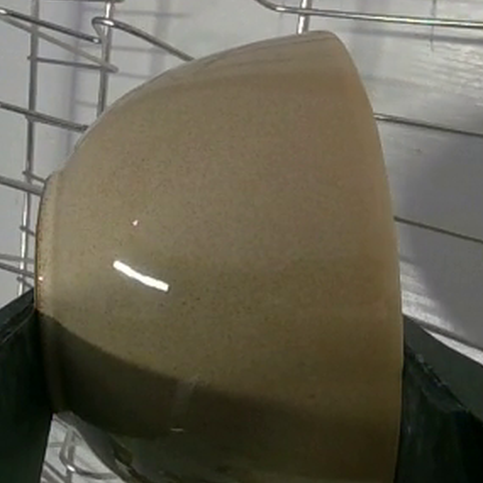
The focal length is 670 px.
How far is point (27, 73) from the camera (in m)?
0.39
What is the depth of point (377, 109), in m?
0.24
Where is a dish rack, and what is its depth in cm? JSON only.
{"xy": [73, 22], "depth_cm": 35.5}
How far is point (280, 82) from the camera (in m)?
0.12
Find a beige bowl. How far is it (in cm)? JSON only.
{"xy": [221, 265], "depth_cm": 10.5}
